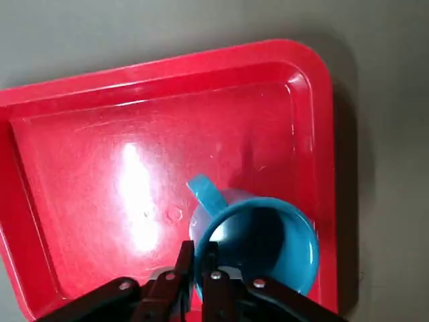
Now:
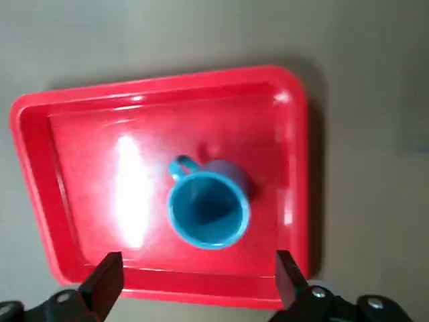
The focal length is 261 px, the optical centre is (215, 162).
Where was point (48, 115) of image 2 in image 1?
[11, 121]
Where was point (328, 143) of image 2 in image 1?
[361, 144]
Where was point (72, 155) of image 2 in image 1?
[40, 168]
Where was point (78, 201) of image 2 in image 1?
[50, 224]
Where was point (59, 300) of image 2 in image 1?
on the gripper
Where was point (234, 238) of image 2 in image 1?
hidden
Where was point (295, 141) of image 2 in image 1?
[319, 143]
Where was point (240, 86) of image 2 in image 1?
[240, 70]
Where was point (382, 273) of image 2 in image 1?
out of view
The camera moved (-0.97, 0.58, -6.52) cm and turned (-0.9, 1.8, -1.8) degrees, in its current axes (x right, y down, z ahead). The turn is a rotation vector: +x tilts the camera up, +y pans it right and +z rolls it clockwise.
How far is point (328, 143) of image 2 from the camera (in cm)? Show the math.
Match in image 1: (361, 144)
Lens distortion: small
With the camera's turn undone = (361, 144) rotated by (0.9, -1.8, 1.8) degrees = (351, 145)
Parallax in x = 351 − 328 = 23 px
Pixels from centre = 351 − 215 = 136 px
Depth = (focal length × move right − pixels from centre × move ahead) / parallax = (261 × (-0.97) − 136 × (-6.52)) / 23 = (-253.17 − (-886.72)) / 23 = 633.55 / 23 = 27.5 cm
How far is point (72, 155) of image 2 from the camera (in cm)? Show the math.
Match in image 1: (40, 168)
Lens distortion: small
With the camera's turn undone = (40, 168) rotated by (0.9, -1.8, 1.8) degrees = (28, 158)
Parallax in x = 28 − 72 = -44 px
Pixels from centre = 28 − 215 = -187 px
Depth = (focal length × move right − pixels from centre × move ahead) / parallax = (261 × (-0.97) − (-187) × (-6.52)) / (-44) = (-253.17 − 1219.24) / (-44) = -1472.41 / (-44) = 33.5 cm
